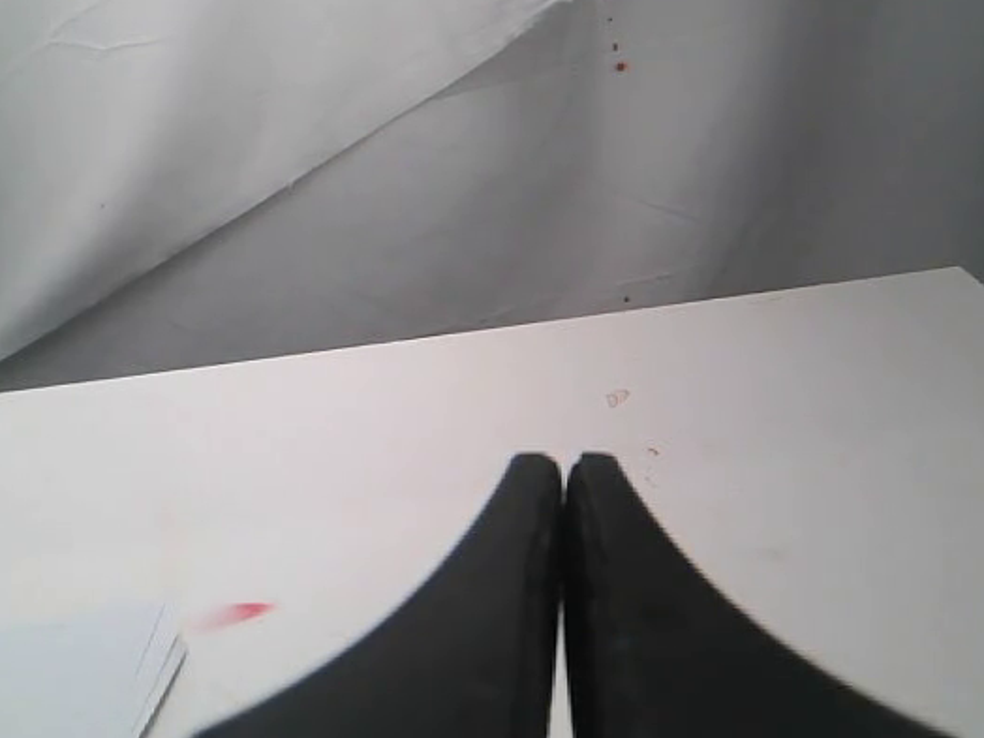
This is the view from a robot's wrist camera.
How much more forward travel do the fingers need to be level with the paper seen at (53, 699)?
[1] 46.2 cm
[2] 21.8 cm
2
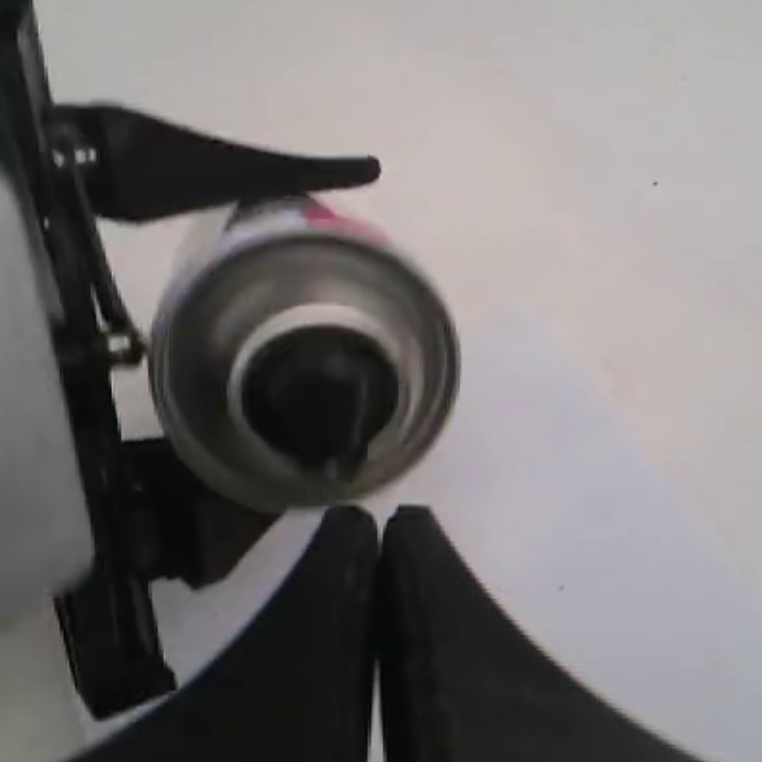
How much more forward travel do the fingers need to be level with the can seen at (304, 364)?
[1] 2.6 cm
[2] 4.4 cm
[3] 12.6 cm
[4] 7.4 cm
4
